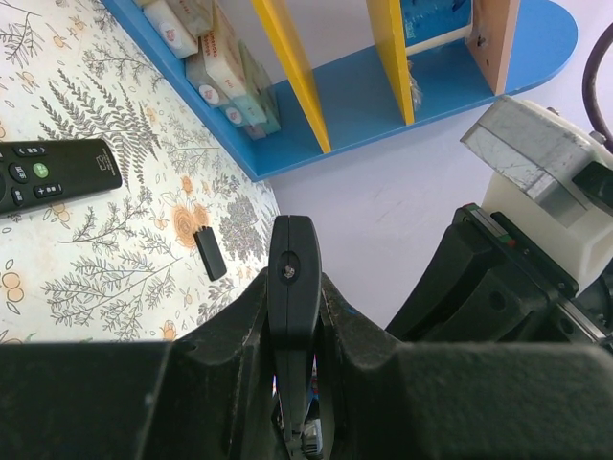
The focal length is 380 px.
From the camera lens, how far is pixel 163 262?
1.102 ft

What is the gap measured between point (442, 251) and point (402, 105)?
1.389 feet

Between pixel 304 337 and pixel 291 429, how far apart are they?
0.043 m

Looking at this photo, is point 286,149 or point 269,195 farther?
point 269,195

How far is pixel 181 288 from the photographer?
35.1cm

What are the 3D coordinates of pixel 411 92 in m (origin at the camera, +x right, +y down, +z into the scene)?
(0.158, -0.198, 0.525)

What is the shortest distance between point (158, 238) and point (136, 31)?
0.224 m

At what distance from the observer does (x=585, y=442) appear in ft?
0.095

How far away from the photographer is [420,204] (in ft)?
2.447

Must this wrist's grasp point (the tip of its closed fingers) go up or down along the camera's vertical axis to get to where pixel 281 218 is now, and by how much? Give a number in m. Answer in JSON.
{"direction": "up", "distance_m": 0.022}

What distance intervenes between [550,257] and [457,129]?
61.9 cm

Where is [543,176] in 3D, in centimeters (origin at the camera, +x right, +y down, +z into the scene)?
(7.9, -1.8, 12.0)

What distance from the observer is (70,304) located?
23.1cm

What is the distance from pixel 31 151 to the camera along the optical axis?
217mm

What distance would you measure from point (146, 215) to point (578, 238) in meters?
0.307

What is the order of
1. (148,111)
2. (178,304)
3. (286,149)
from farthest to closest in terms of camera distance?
(286,149) > (148,111) > (178,304)

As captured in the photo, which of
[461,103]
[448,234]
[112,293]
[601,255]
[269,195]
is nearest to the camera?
[601,255]

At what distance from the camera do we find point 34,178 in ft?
0.707

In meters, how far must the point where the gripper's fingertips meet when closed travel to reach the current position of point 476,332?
0.084

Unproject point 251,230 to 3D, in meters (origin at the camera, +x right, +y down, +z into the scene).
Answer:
(-0.072, -0.005, 0.572)

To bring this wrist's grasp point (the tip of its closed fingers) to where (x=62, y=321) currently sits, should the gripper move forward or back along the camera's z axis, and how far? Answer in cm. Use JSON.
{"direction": "forward", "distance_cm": 7.3}

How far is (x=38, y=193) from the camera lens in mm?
214

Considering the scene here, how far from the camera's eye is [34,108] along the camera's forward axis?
0.808 feet

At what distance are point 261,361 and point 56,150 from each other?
228mm

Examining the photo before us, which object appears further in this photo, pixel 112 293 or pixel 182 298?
pixel 182 298

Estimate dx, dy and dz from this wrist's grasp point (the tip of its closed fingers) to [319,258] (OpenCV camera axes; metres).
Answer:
(0.006, -0.012, -0.055)

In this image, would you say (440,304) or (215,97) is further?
(215,97)
